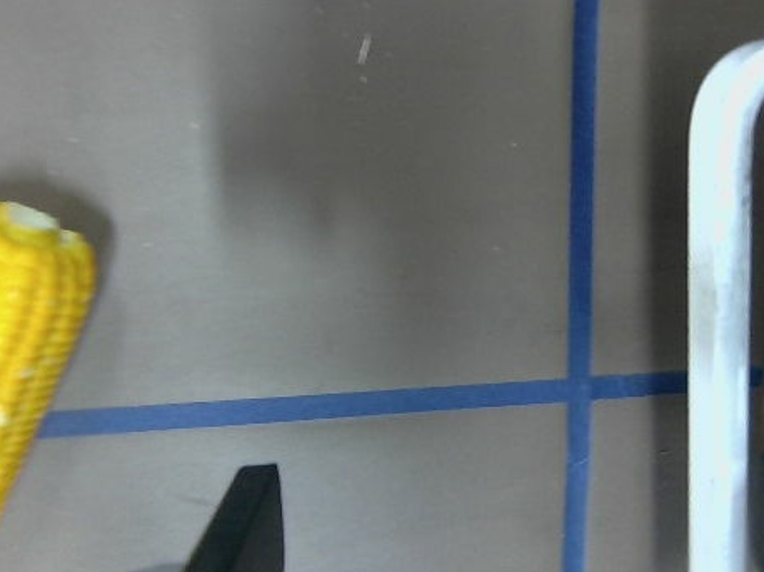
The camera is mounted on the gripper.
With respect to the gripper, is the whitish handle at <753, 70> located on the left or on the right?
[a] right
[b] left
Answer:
a
